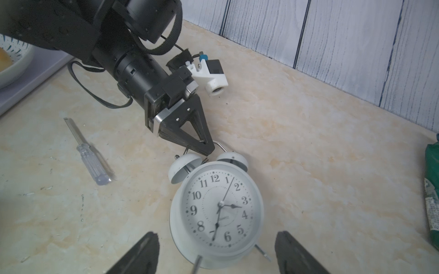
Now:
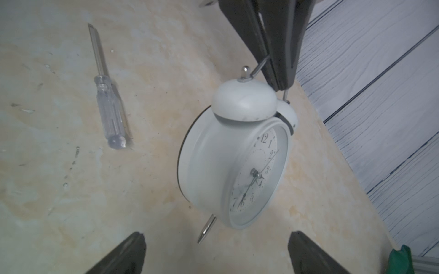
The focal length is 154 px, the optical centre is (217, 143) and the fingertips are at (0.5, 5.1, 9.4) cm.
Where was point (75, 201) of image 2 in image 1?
[90, 227]
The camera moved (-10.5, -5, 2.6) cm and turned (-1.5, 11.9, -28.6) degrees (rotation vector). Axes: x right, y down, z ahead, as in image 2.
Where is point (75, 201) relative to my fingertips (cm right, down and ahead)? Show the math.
Match in image 1: (90, 227)
Lens distortion: small
Without the rotation = (90, 227) rotated by (1.5, -11.9, 28.6) degrees = (-7, 146)
Disparity in x = -7 - 75 = -82 px
Pixels from centre = -7 - 217 = -224 px
Depth = (focal length · move right - pixels from centre · move ahead) / disparity = (154 · (-10.5) - (-224) · 2.6) / (-82) = (-1617 - (-582.4)) / (-82) = -1034.6 / (-82) = 12.6 cm
Right of the camera ≈ -11.7 cm
Down from the camera ≈ 4.4 cm
From the fingertips = (right, down, depth) - fingertips = (-11.7, 4.4, 12.6) - (0.5, 5.1, 9.4) = (-12.2, -0.7, 3.2) cm
If I closed now, would that point be between the fingertips? no
